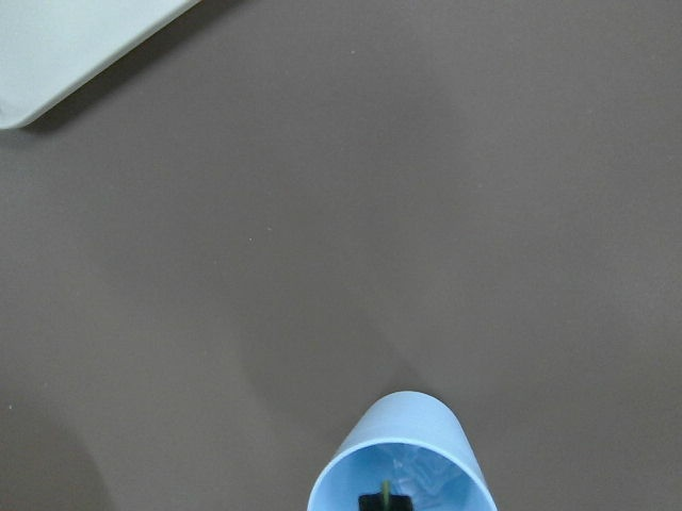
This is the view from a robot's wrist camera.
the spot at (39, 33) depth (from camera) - 29.4 cm
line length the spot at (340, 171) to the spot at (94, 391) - 20.7 cm
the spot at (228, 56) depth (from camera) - 27.4 cm
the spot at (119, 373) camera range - 30.5 cm
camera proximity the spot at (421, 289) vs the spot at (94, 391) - the spot at (421, 289)
